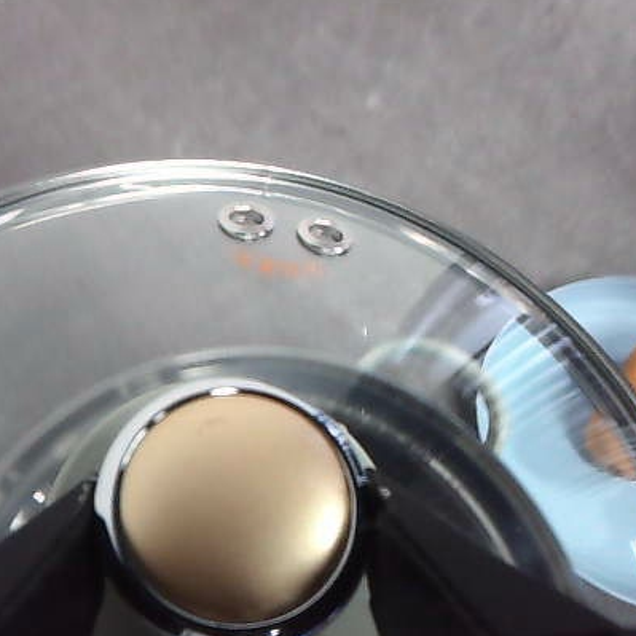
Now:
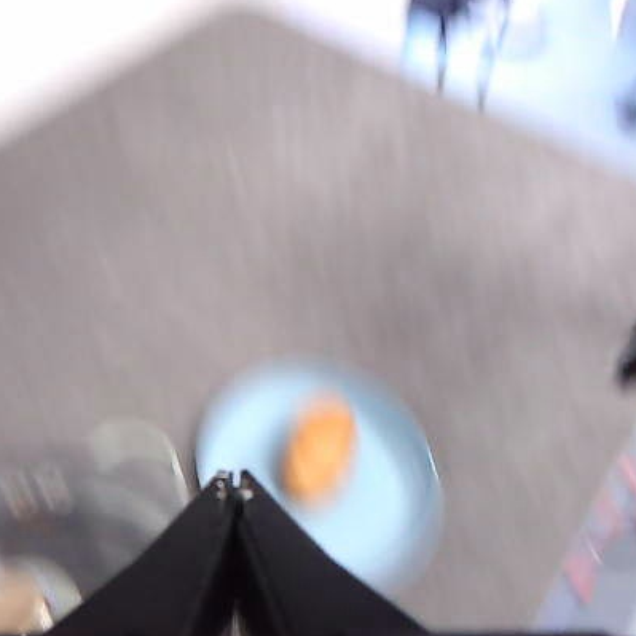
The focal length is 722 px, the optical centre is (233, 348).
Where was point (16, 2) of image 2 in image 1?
out of view
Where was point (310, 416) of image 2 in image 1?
out of view
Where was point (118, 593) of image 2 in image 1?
on the gripper
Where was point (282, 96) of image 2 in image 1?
out of view
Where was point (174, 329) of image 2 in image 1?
[452, 181]
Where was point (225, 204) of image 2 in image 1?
[545, 11]
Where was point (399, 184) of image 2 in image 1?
out of view
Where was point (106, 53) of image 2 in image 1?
out of view
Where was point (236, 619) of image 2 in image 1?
on the gripper
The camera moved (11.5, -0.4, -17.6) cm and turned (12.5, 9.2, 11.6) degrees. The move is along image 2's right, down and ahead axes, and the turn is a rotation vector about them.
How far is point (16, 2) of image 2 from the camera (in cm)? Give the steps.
Match in image 1: out of view, so can't triangulate
Depth ≈ 81.3 cm
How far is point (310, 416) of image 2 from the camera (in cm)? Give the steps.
Match in image 1: out of view, so can't triangulate
Depth ≈ 61.7 cm
